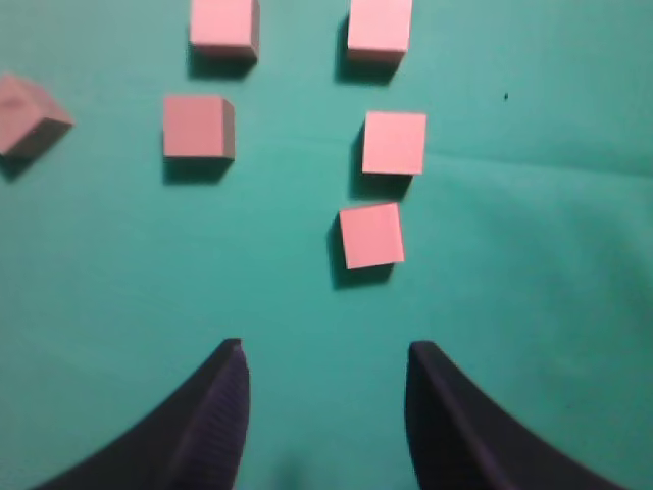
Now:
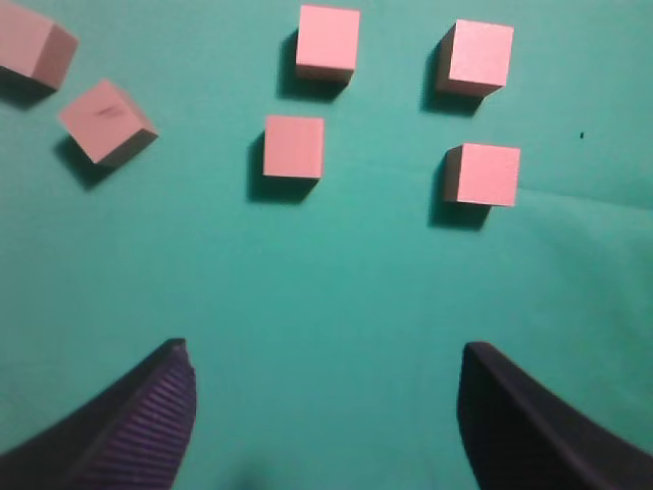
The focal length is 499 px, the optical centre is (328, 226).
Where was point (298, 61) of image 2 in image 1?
[192, 41]
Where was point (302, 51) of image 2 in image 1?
[196, 31]
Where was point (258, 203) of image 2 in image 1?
[175, 187]
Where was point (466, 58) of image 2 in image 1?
[365, 25]
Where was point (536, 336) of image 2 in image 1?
[466, 306]
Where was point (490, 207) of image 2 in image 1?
[411, 176]
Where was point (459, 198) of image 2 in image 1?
[364, 169]
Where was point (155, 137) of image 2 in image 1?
[69, 126]
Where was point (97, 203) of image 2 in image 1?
[19, 195]
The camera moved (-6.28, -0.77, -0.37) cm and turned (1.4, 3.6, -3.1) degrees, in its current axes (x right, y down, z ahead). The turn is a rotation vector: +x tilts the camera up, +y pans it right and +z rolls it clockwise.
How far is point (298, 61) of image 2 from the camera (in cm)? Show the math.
Same point in image 1: (192, 41)
Lens distortion: small
With the camera's turn undone = (192, 41) rotated by (-1.4, -3.6, 3.1) degrees = (169, 43)
Disparity in x = 169 - 298 = -129 px
Pixels from centre = 169 - 328 = -159 px
Depth = (focal length * move right - pixels from centre * move ahead) / disparity = (499 * (-6.28) - (-159) * (-0.37)) / (-129) = (-3133.72 - 58.83) / (-129) = -3192.55 / (-129) = 24.7 cm
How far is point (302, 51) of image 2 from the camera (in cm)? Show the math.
Same point in image 1: (196, 31)
Lens distortion: small
With the camera's turn undone = (196, 31) rotated by (-1.4, -3.6, 3.1) degrees = (174, 34)
Disparity in x = 174 - 302 = -128 px
Pixels from centre = 174 - 328 = -154 px
Depth = (focal length * move right - pixels from centre * move ahead) / disparity = (499 * (-6.28) - (-154) * (-0.37)) / (-128) = (-3133.72 - 56.98) / (-128) = -3190.7 / (-128) = 24.9 cm
